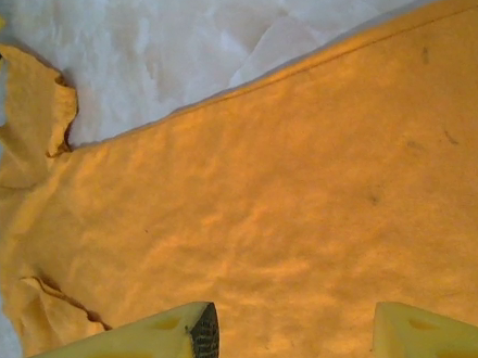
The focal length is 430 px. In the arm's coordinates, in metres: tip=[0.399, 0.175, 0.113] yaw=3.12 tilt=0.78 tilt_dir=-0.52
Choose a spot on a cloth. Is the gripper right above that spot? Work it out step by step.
Cloth: pixel (440, 163)
Going straight down, the gripper lands at: (458, 230)
Error right in the picture ≈ -0.008 m
Error up in the picture ≈ 0.026 m
Picture right, in the arm's axes = (cos(yaw), sin(yaw)) = (cos(3.12), sin(3.12)) = (-1.000, 0.022)
Picture up, in the arm's axes = (-sin(yaw), cos(yaw)) = (-0.022, -1.000)
Move = error right × picture right + error up × picture up = -0.008 × (-1.000, 0.022) + 0.026 × (-0.022, -1.000) = (0.007, -0.026) m
Target = tip + move = (0.399, 0.175) + (0.007, -0.026) = (0.406, 0.149) m
Length of the move = √(0.007² + (-0.026)²) = 0.027 m
Lined up (within 0.02 m)? 0.027 ≥ 0.02, so no
